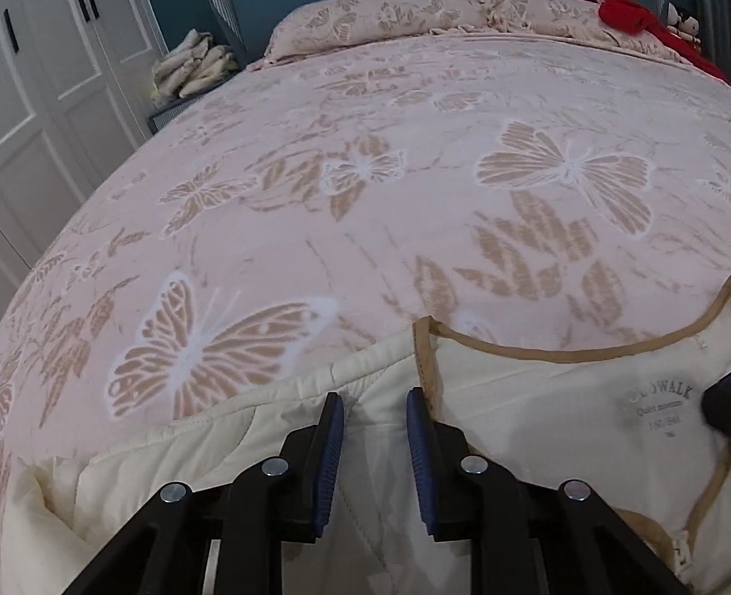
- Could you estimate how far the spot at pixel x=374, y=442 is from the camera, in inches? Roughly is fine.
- approx. 4 inches
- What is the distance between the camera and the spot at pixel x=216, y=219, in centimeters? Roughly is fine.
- approx. 24 centimeters
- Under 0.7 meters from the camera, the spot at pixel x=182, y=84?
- no
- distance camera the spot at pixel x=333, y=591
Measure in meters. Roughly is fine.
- approx. 0.08 meters
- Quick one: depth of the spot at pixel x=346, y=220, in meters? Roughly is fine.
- approx. 0.20 meters
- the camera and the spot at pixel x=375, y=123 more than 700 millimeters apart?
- no
